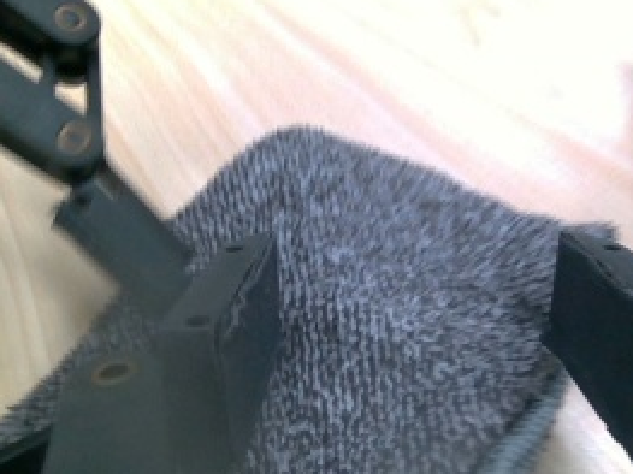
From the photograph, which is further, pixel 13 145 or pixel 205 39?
pixel 205 39

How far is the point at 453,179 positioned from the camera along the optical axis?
16.1cm

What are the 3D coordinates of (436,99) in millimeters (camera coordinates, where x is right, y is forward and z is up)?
(43, 184, 49)

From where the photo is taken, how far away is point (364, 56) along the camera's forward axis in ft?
0.672

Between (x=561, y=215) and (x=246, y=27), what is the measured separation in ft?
0.518

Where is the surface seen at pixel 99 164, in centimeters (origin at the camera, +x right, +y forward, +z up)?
(-3.5, 8.8, 1.2)

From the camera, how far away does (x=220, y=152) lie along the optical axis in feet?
0.619

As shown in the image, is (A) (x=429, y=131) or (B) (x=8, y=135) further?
(A) (x=429, y=131)

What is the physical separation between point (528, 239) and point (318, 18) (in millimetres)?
148

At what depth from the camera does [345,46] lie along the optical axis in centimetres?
21.1

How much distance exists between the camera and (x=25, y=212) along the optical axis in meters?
0.190

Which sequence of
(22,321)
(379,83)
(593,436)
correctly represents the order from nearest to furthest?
(593,436) → (22,321) → (379,83)

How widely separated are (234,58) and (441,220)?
0.412 ft

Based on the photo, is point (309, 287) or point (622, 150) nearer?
point (309, 287)

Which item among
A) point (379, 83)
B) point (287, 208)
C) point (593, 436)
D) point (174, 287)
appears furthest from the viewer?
point (379, 83)

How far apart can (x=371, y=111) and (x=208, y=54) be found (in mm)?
82

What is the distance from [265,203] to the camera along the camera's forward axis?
0.469 feet

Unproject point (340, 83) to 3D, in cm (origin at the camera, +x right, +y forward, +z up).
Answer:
(1.0, 19.8, 5.8)

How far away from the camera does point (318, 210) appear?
0.461ft

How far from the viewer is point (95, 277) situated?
16.8cm

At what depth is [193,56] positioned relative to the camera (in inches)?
8.90

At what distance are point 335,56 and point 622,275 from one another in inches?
6.27
